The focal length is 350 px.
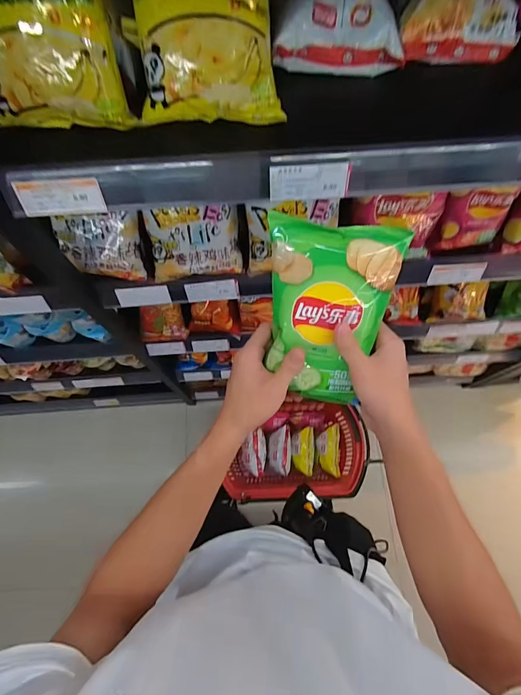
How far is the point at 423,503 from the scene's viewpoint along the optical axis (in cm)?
35.8

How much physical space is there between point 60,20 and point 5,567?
6.884ft

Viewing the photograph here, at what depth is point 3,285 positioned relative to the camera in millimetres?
596

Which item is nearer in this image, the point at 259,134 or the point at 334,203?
the point at 259,134

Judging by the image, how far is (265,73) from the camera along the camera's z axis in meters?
0.398

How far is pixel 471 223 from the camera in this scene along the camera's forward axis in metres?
0.557

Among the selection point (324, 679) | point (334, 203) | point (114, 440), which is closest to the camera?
point (324, 679)

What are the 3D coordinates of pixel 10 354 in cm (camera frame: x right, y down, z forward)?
(-61.9, 1.7, 87.0)

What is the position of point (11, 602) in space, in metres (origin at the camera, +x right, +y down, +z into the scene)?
(-1.132, 1.158, 1.593)

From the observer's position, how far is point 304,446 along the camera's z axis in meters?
1.202

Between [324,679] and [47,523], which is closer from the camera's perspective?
[324,679]

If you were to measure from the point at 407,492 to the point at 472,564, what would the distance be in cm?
8.4

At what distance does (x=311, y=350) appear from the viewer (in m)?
0.358

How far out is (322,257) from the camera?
32.7 centimetres

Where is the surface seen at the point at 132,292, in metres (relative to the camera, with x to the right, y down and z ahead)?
(-0.238, -0.103, 0.653)

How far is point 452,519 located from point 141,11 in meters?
0.612

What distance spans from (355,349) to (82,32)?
1.391 feet

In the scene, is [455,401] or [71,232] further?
[455,401]

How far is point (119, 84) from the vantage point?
401mm

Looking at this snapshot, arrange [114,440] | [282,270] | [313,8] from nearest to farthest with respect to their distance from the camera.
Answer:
[282,270], [313,8], [114,440]

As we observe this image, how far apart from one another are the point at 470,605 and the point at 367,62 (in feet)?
2.014

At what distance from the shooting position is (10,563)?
1641 millimetres

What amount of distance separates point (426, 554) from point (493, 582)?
0.193 ft
